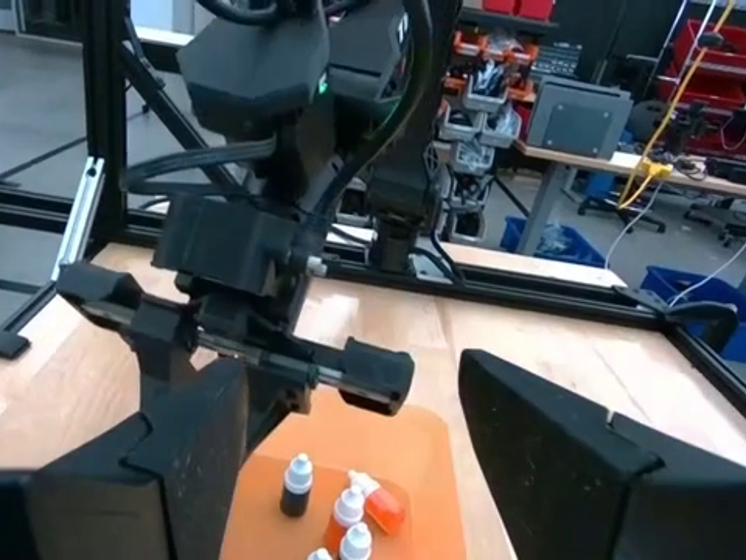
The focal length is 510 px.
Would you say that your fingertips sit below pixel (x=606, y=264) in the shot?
Yes.
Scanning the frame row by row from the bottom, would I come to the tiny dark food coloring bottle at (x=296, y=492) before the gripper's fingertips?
Yes.
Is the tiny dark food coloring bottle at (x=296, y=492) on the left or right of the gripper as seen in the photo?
The tiny dark food coloring bottle at (x=296, y=492) lies to the gripper's left.
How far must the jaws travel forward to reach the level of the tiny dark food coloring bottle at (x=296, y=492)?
The fingertips would come level with the tiny dark food coloring bottle at (x=296, y=492) after a forward move of 157 mm.
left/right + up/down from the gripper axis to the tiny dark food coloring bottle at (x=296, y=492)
The in-plane displacement from the gripper axis to the tiny dark food coloring bottle at (x=296, y=492) amounts to 18 mm to the left and 182 mm down.
